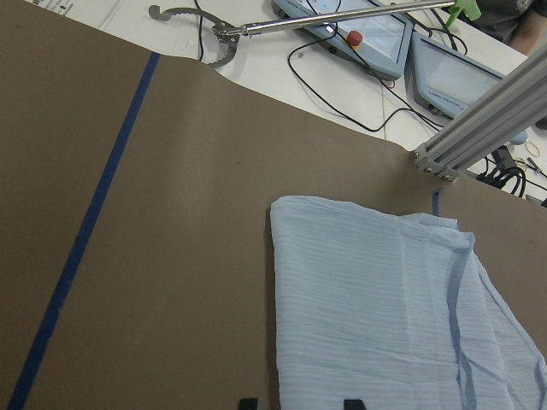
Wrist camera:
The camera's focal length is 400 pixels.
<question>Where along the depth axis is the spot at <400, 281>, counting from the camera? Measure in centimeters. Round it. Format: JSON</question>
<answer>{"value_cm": 46}</answer>
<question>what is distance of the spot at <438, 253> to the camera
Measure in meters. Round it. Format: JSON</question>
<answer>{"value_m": 0.50}</answer>
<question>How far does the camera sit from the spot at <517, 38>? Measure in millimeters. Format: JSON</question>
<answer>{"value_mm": 1317}</answer>
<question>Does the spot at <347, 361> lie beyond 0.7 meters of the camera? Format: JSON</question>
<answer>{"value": false}</answer>
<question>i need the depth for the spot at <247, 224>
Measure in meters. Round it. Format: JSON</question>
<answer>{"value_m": 0.41}</answer>
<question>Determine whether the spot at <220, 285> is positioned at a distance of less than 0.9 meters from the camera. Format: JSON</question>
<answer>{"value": true}</answer>
